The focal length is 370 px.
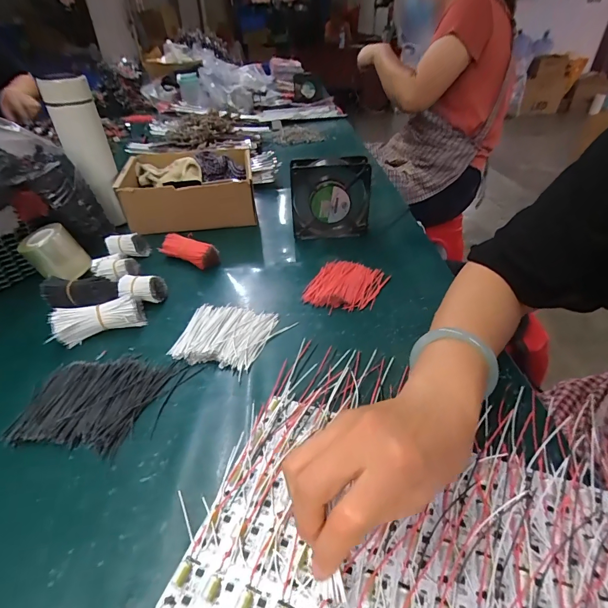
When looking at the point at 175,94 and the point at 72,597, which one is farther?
the point at 175,94

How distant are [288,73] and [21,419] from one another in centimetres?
237.5

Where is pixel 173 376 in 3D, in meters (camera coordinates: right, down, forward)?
(-0.133, 0.075, 0.374)

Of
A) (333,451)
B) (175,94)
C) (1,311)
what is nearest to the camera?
(333,451)

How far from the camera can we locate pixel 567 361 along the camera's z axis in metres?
1.395

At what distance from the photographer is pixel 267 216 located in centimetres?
66.9

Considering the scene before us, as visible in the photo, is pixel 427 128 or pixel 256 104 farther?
pixel 256 104

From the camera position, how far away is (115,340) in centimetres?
41.7

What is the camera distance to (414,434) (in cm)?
21.3

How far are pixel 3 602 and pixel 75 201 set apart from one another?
1.523ft

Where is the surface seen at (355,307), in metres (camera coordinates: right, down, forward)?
(0.064, 0.004, 0.458)

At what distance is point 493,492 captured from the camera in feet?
0.894

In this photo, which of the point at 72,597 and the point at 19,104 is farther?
the point at 19,104

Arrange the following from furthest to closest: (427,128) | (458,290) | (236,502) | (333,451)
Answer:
1. (427,128)
2. (458,290)
3. (236,502)
4. (333,451)

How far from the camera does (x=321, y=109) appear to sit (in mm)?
1397

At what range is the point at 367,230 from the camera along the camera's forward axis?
0.603m

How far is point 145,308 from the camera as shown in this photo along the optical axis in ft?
1.523

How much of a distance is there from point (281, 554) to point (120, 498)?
13.1 cm

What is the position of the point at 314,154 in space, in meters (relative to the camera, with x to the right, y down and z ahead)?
(0.031, -0.455, 1.111)

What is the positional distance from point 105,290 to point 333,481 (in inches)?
14.02

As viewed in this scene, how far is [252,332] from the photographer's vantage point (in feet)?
1.370

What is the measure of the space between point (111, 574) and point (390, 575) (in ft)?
0.596

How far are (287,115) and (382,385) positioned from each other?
3.942ft
